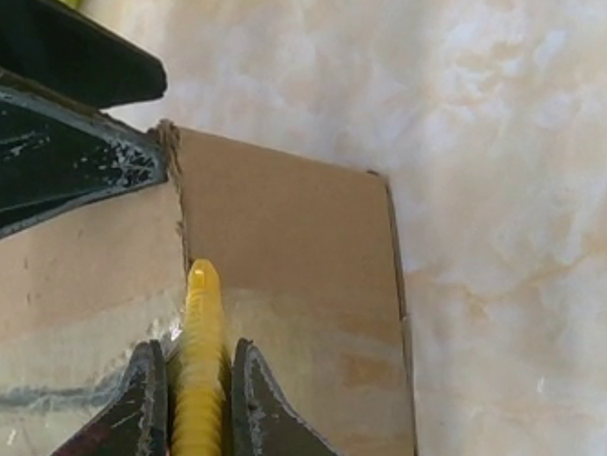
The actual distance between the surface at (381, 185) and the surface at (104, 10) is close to twenty-nine centimetres.
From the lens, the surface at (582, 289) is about twenty-three centimetres away.
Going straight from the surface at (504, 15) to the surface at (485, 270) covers nine centimetres.
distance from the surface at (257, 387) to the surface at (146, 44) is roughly thirty-six centimetres
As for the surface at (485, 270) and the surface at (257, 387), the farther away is the surface at (485, 270).
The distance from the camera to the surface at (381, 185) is twenty-nine centimetres.
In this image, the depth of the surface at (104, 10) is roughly forty-eight centimetres.
